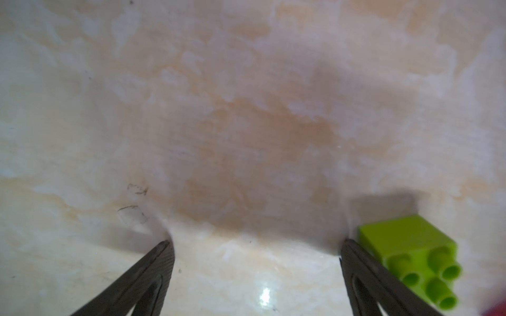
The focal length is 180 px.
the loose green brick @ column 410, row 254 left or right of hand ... right
